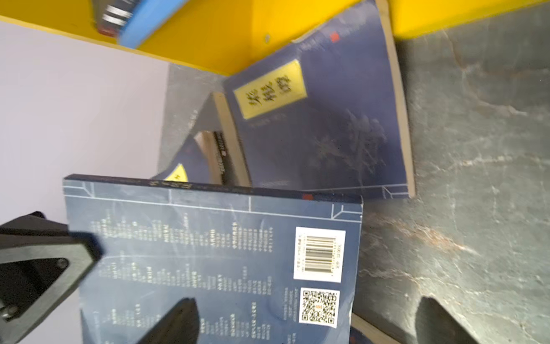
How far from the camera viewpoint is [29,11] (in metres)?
0.21

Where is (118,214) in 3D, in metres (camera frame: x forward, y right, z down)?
(0.190, -0.096, 0.024)

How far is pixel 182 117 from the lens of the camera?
20.94 inches

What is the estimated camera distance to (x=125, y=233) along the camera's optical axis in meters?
0.19

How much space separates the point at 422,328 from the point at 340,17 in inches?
7.41

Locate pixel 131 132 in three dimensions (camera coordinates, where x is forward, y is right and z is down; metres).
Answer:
(0.627, -0.297, -0.080)

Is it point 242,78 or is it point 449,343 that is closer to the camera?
point 449,343

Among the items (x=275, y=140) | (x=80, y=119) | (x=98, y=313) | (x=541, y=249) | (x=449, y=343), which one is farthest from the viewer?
(x=80, y=119)

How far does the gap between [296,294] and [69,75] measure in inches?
22.75

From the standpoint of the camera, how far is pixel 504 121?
14.4 cm

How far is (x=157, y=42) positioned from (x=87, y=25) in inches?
2.02

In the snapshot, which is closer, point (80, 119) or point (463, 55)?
point (463, 55)

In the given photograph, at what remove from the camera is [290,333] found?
0.613 feet

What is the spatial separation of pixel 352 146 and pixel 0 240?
0.24m

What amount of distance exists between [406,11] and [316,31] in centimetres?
6.8

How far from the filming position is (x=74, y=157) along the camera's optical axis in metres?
0.59

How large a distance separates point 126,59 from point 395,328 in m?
0.62

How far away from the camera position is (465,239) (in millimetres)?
163

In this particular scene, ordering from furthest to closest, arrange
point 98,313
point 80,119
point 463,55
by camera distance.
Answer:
point 80,119 > point 98,313 > point 463,55

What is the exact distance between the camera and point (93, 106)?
1.897ft

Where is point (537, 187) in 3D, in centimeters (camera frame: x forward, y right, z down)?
(13.4, 13.8, 0.8)

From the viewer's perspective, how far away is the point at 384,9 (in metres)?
0.18

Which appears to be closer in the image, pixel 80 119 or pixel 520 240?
pixel 520 240
